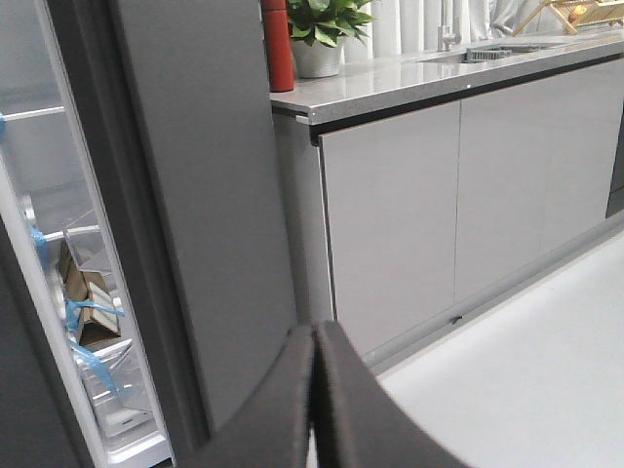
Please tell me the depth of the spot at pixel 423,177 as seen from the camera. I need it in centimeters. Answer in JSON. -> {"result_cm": 132.1}
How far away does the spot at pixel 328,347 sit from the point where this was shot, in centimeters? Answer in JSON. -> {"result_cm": 9.9}
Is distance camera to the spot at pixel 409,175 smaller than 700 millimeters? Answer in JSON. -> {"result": false}
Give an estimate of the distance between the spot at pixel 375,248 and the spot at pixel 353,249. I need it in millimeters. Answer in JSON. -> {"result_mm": 80}
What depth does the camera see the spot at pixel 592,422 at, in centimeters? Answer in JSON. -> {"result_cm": 111.2}
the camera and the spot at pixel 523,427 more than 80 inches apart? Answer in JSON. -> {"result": false}
